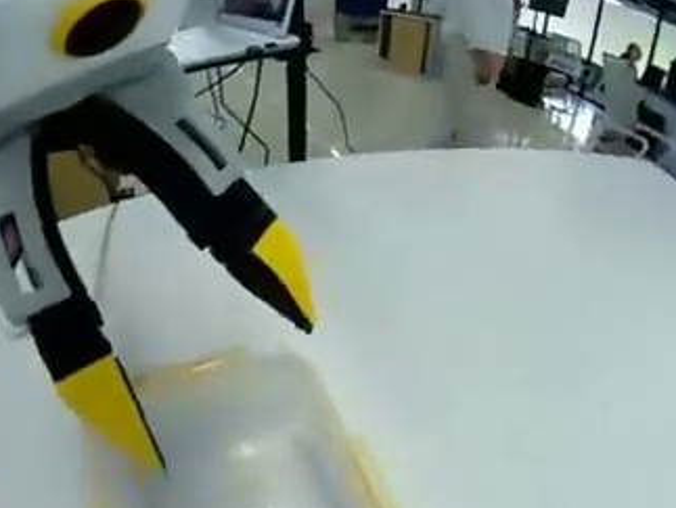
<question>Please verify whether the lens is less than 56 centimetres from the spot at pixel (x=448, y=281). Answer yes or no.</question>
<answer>yes</answer>
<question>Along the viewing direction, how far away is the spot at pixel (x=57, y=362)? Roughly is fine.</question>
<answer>Close to 12 centimetres.</answer>
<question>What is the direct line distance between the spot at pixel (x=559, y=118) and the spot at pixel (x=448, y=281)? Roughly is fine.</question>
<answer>About 448 centimetres.</answer>
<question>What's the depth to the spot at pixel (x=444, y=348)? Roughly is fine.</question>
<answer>31 centimetres, roughly.</answer>
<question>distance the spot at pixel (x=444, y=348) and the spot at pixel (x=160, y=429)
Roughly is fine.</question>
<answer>It's about 21 centimetres.</answer>
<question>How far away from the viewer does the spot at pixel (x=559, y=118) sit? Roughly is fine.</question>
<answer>400 centimetres.</answer>
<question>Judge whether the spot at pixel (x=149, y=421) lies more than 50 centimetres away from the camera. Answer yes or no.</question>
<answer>no</answer>
